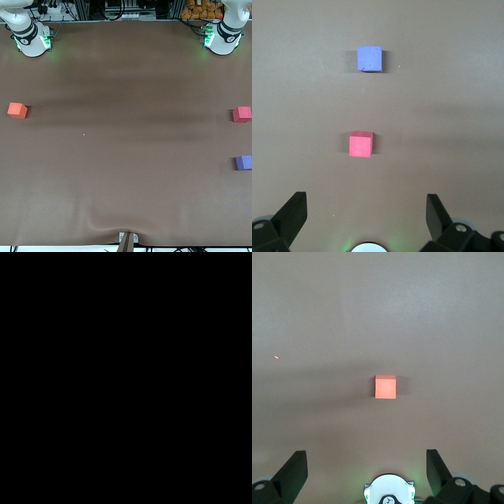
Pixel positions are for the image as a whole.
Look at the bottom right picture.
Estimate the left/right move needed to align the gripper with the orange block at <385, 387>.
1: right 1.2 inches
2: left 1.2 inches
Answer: 1: right 1.2 inches
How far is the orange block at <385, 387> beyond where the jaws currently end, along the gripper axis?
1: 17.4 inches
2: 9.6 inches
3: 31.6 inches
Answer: 1: 17.4 inches
